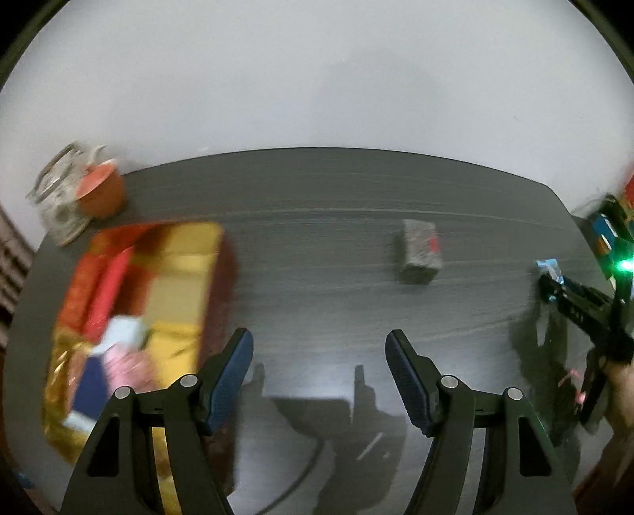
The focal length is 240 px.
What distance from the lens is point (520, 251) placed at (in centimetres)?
25.4

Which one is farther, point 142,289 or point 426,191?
point 426,191

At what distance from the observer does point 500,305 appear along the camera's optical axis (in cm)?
20.5

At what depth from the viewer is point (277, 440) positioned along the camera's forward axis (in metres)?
0.138

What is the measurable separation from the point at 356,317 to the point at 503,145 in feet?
1.551

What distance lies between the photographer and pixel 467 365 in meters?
0.171

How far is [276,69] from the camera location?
9.95 inches

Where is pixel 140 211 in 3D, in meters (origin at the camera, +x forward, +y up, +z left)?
(0.276, 0.079, 0.254)

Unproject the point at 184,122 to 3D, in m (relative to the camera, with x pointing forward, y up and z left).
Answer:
(0.296, 0.230, 0.213)

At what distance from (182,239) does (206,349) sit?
123 mm

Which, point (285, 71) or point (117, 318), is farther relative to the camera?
point (285, 71)

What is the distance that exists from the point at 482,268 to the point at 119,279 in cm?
38.7

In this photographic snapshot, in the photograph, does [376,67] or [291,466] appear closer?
[291,466]

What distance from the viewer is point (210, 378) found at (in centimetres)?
7.3

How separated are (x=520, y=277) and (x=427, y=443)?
0.230m

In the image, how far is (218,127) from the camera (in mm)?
317

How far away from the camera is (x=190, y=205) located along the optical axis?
0.280m
